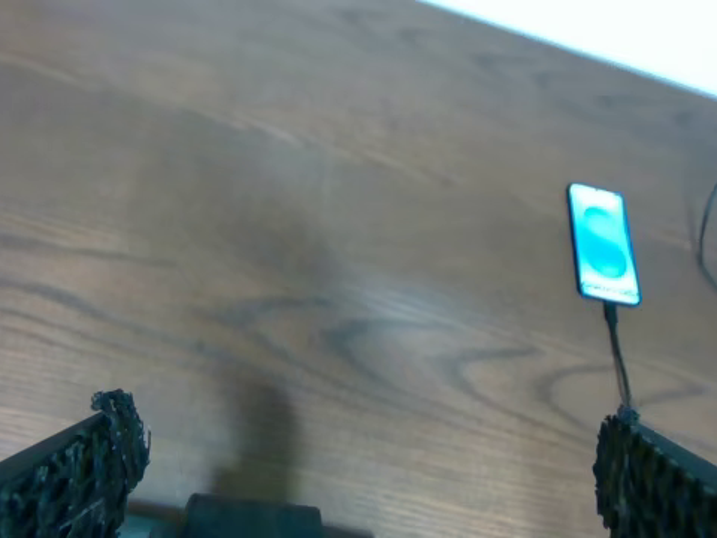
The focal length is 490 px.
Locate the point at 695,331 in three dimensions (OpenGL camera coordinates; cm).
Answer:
(38.7, -7.1, -54.2)

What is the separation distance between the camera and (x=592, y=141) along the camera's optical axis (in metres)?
0.661

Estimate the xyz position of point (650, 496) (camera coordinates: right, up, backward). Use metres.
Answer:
(0.050, -0.039, -0.081)

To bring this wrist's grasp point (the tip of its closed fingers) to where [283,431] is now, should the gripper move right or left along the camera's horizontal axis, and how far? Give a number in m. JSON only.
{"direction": "left", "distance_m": 0.063}

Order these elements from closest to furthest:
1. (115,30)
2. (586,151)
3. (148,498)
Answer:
(148,498) → (115,30) → (586,151)

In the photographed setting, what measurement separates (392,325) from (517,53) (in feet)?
1.638

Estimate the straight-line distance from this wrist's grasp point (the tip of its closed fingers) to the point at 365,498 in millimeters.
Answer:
330

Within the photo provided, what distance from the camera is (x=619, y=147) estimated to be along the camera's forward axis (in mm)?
668

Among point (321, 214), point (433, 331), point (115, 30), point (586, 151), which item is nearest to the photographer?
point (433, 331)

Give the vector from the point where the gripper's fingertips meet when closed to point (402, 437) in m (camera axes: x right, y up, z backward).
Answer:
(0.037, -0.111, -0.323)

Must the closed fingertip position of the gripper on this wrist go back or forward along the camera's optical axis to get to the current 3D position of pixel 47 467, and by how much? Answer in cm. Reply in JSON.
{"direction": "back", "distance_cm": 2.1}

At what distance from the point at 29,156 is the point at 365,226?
331 millimetres

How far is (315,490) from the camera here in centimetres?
38.4

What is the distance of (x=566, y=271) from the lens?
543 mm

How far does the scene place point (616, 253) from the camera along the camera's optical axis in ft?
1.841

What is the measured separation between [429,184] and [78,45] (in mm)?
422

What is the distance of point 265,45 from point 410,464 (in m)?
0.514

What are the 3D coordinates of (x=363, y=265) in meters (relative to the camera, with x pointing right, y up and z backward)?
(0.006, 0.004, -0.490)

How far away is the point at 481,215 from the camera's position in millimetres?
554

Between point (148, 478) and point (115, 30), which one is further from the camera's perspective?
point (115, 30)

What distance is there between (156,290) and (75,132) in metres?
0.197

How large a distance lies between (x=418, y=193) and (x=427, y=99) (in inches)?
6.20

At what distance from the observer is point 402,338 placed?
1.513 ft

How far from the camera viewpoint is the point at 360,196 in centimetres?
53.0

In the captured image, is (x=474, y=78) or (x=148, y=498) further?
(x=474, y=78)

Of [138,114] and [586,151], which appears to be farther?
[586,151]

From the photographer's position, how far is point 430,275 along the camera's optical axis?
0.501 meters
